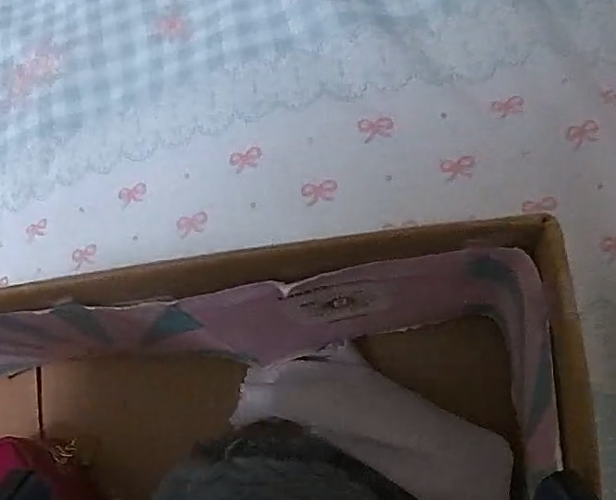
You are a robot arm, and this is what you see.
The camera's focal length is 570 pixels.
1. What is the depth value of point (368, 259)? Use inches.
5.5 inches.
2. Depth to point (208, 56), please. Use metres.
0.284 metres.
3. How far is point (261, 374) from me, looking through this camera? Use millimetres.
212 millimetres.
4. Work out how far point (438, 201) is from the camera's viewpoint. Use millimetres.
235 millimetres.
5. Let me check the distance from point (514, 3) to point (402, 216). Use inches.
5.0 inches.
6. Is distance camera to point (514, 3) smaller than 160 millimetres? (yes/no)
No.
